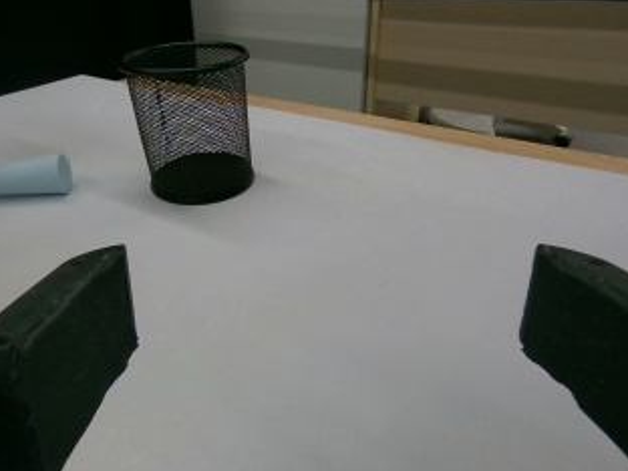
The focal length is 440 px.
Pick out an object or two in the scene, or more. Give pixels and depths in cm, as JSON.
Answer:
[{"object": "cup", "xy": [192, 123], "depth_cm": 28.7}]

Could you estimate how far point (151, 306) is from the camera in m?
0.23

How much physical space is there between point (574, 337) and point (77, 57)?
170.0 cm

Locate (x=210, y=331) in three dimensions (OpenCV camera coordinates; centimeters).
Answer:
(-5.2, 4.7, 21.5)

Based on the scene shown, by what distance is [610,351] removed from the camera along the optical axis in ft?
0.25

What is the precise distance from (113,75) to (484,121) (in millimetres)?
1472

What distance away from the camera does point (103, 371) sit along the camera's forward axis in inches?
3.05

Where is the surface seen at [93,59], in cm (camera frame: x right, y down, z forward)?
(-76.3, -61.0, 146.1)

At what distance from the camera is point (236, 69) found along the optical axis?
0.29m

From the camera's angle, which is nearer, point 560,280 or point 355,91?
point 560,280

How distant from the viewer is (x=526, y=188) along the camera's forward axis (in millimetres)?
341

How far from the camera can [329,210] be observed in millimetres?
313

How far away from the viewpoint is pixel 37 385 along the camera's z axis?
5.8cm

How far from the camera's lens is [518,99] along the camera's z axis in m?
1.33

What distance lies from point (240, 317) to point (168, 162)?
5.49 inches

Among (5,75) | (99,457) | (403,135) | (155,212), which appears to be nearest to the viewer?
(99,457)

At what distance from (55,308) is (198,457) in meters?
0.12
